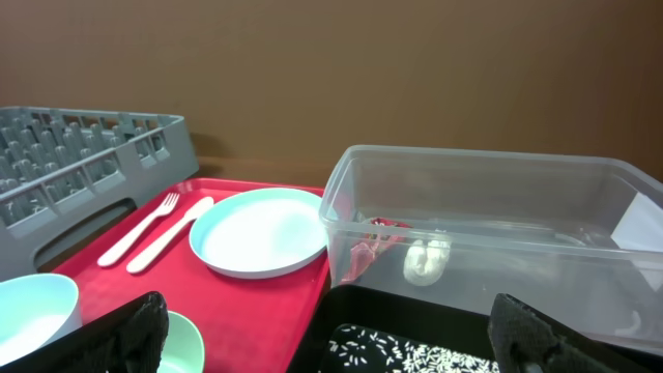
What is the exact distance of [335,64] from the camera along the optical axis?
1.844 feet

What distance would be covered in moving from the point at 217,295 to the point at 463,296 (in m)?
0.240

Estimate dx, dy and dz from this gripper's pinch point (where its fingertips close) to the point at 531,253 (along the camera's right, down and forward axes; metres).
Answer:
(0.154, 0.017, 0.158)

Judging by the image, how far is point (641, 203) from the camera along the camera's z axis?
32.7cm

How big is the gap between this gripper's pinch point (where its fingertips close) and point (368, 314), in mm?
225

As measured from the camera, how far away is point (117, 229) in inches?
17.38

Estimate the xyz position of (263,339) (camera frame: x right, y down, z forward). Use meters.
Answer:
(-0.058, 0.138, 0.301)

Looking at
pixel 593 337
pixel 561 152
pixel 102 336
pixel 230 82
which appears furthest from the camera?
pixel 230 82

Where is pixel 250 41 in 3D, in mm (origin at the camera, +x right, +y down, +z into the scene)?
(-135, -247, 578)

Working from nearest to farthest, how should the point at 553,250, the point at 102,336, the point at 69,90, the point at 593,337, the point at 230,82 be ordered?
1. the point at 102,336
2. the point at 553,250
3. the point at 593,337
4. the point at 230,82
5. the point at 69,90

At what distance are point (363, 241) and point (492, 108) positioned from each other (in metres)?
0.387

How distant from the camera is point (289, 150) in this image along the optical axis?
656 mm

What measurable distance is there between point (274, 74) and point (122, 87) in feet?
1.090

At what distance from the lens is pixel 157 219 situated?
18.84 inches

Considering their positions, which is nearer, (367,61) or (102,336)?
(102,336)

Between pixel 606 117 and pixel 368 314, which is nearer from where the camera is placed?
pixel 368 314

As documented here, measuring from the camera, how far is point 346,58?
0.553 metres

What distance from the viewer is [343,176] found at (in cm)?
36.5

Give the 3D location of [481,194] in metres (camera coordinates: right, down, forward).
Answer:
(0.193, 0.011, 0.423)

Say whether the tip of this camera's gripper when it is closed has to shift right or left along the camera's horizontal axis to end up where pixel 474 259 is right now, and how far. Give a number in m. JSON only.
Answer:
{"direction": "right", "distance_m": 0.117}

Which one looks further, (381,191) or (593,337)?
(381,191)

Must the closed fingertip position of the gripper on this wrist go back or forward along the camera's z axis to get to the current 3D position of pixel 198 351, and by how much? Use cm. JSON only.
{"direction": "forward", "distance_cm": 14.9}

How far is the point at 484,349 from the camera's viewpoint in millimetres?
273

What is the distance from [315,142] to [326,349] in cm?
41.4

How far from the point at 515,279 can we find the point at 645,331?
11.2 centimetres

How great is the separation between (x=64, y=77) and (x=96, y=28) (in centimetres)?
15.0

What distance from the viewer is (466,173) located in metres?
0.413
